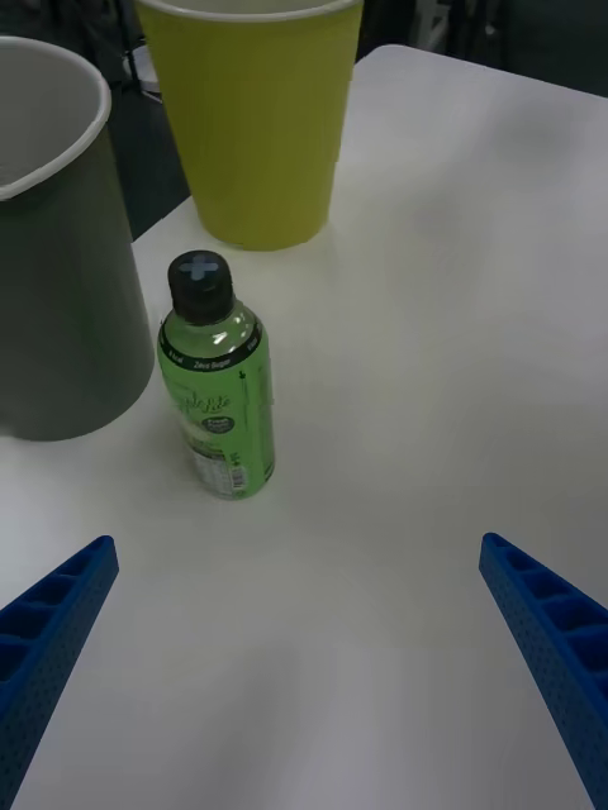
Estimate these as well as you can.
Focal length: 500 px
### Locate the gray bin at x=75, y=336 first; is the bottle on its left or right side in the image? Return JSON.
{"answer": "right"}

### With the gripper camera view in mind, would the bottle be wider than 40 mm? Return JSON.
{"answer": true}

